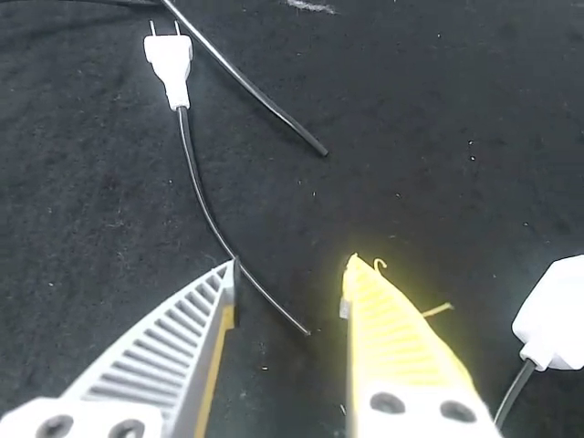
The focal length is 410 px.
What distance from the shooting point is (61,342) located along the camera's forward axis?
0.529 ft

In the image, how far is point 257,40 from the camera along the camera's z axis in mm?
235

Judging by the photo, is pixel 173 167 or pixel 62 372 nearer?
pixel 62 372

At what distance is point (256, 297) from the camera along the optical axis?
0.18 meters

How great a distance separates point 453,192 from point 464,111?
0.05m

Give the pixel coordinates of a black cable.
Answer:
(211, 224)

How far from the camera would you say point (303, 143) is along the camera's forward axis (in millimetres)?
213

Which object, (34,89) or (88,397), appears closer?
(88,397)

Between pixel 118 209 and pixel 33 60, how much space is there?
0.299ft

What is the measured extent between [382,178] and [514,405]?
0.387ft

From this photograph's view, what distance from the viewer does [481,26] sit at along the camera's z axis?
27.0 centimetres

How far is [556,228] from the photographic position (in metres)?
0.22

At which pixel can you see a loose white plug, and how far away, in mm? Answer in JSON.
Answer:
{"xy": [169, 63], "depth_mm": 207}

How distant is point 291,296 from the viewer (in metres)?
0.18

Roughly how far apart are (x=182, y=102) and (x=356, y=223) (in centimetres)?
10.3

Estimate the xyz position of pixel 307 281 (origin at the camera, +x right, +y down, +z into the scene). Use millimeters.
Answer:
(12, 31, 187)

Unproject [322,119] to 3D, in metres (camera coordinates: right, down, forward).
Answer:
(0.022, -0.050, 0.222)

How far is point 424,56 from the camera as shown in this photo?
0.25 m

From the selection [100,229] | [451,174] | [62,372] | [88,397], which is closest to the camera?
[88,397]
